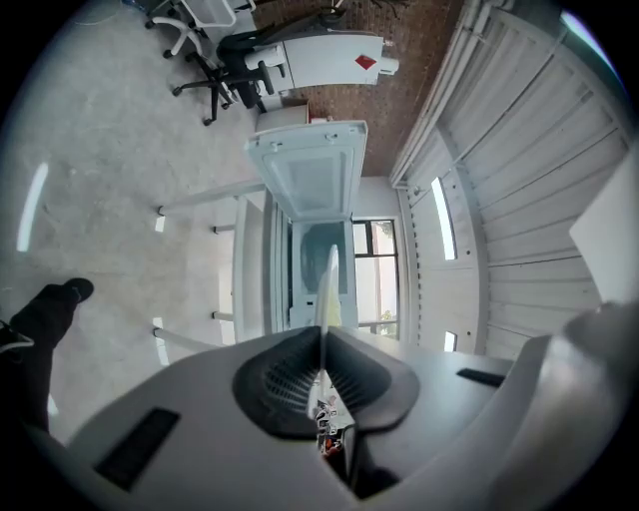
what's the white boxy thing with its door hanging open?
It looks like a microwave.
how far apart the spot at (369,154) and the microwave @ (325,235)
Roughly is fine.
It comes to 2.9 metres.
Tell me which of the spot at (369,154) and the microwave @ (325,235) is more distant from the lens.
My answer is the spot at (369,154).
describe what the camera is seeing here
A sideways fisheye view of a workshop-like room with a gripper in the foreground, a white appliance with its door open on a table, office chairs, a brick wall and a white ceiling.
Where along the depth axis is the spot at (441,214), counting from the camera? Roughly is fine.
Approximately 1.6 metres.
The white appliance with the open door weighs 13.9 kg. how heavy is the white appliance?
13.9 kg
